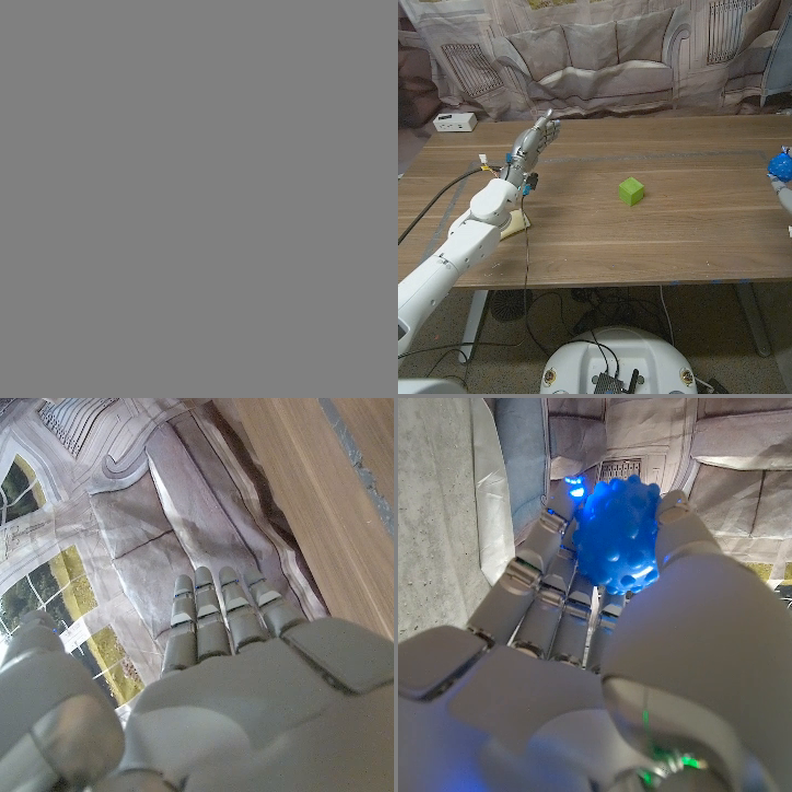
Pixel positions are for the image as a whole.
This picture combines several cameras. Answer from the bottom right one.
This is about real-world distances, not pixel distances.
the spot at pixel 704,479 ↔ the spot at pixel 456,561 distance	677 mm.
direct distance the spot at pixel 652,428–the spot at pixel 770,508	342 mm.
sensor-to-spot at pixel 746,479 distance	627 mm.
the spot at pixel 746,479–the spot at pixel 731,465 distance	50 mm.
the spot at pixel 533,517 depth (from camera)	773 mm.
